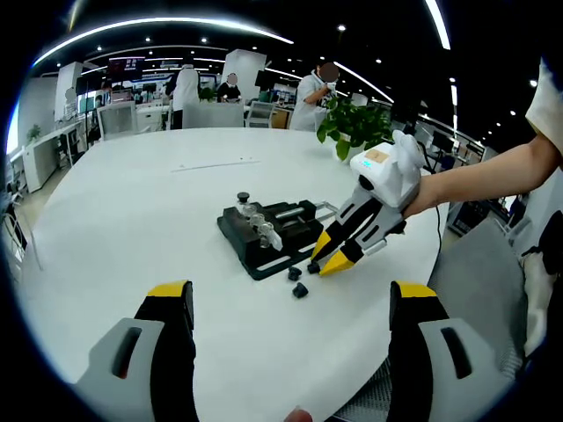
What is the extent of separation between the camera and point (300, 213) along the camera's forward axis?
12.45 inches

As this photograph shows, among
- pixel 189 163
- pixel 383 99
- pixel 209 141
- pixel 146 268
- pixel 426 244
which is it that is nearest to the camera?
pixel 146 268

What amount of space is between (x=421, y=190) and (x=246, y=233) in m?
0.232

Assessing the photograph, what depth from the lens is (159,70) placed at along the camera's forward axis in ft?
11.931

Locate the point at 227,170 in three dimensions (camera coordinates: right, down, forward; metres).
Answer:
(-0.173, -0.092, 0.501)

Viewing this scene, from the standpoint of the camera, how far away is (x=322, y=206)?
0.351m

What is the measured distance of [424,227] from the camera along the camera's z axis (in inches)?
17.12

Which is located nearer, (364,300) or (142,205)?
(364,300)

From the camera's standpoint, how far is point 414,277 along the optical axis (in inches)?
10.35

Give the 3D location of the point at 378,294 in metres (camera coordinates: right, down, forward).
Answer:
(0.132, 0.135, 0.226)

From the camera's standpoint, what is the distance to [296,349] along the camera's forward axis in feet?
0.490

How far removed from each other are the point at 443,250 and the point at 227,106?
1459mm

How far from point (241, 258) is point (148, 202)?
9.69 inches

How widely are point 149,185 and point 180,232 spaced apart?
20.3cm

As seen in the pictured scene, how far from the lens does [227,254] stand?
25.0 cm

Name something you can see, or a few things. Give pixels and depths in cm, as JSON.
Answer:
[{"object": "plant", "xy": [352, 127], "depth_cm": 70.7}]

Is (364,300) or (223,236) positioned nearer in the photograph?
(364,300)

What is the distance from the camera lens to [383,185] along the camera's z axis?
16.8cm
